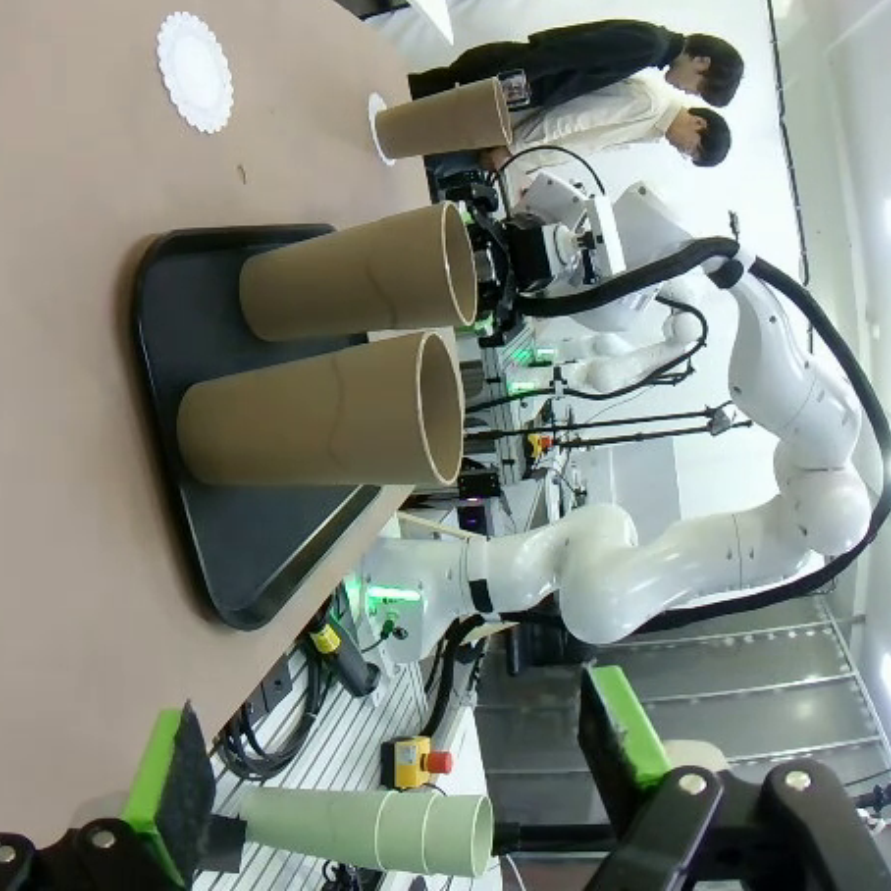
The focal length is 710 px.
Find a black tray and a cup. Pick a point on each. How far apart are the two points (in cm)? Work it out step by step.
Black tray: pixel (252, 542), depth ≈ 48.7 cm
Cup: pixel (397, 271), depth ≈ 45.2 cm
Offset in the image plane ≈ 20.7 cm
Depth offset = 48.7 - 45.2 = 3.5 cm
Total distance = √(offset in the image plane² + depth offset²) = √(20.7² + 3.5²) = 21.0 cm
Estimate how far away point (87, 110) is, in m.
0.345
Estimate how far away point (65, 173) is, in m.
0.331
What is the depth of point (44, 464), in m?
0.314
